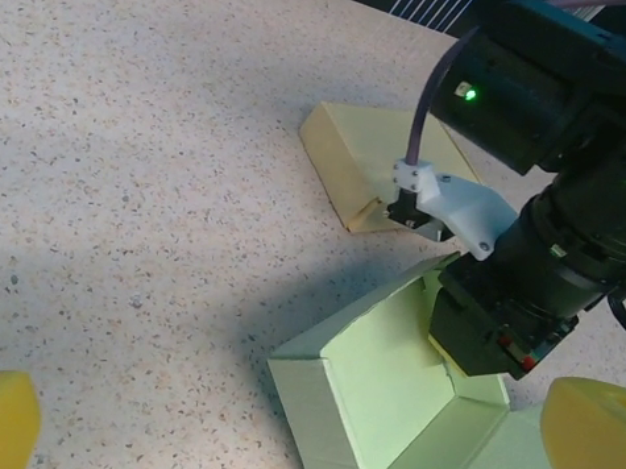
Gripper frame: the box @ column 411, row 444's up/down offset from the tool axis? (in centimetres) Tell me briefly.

I'd say 20.5 cm down.

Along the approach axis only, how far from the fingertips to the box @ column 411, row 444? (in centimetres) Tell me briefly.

About 15.5 cm, forward only.

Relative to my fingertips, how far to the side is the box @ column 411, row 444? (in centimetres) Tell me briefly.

7.8 cm right or so.

